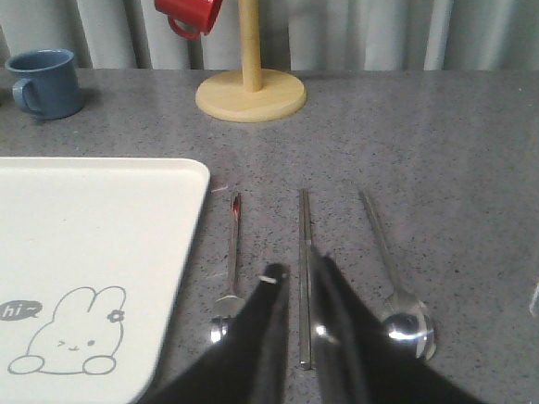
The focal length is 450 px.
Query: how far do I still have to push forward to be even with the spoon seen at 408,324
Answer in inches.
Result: 6.4 in
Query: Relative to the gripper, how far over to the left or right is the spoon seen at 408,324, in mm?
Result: right: 75 mm
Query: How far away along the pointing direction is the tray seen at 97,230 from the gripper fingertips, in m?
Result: 0.255 m
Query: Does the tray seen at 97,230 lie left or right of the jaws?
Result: left
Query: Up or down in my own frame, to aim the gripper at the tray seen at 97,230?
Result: down
